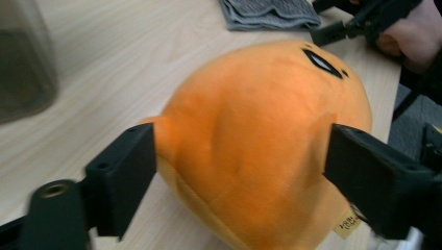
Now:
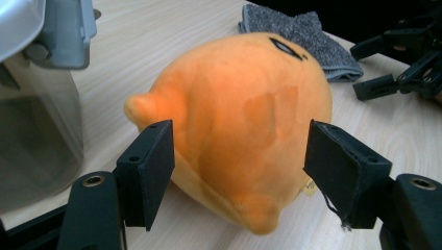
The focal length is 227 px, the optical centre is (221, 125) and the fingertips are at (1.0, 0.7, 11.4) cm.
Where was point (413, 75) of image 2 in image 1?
[358, 20]
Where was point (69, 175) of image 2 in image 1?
[43, 100]
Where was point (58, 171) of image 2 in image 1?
[32, 97]
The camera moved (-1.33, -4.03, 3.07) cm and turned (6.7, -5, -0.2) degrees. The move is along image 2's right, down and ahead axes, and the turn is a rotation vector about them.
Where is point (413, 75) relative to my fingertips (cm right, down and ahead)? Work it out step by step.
Match in image 1: (358, 20)
Lens distortion: small
With the camera's turn undone = (358, 20) rotated by (-6.7, 5, 0.2) degrees = (380, 46)
Shift in x = 380 - 413 = -33 px
Pixels from centre = 380 - 221 = 159 px
Depth = (focal length * move right - pixels from centre * move ahead) / shift = (227 * (-1.33) - 159 * 3.07) / (-33) = (-301.91 - 488.13) / (-33) = -790.04 / (-33) = 23.9 cm
Right of the camera ~ 20.5 cm
Down from the camera ~ -5.3 cm
Offset = (right, down, depth) - fingertips = (20.5, -5.3, 23.9) - (1.0, 0.7, 11.4) = (19.5, -6.0, 12.5) cm
Between the fingers? no
